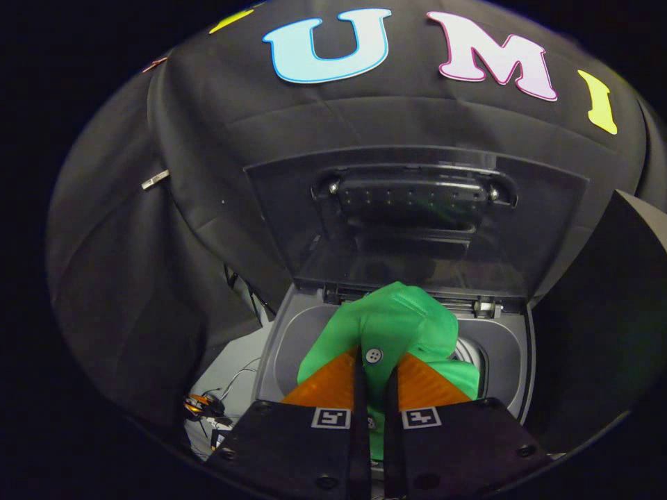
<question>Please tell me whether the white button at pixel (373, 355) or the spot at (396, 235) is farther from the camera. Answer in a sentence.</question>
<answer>The spot at (396, 235) is deeper.</answer>
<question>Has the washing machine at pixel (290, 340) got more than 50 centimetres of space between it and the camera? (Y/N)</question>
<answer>N</answer>
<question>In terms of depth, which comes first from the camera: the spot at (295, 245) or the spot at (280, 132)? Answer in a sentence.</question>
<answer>The nearer one is the spot at (295, 245).</answer>
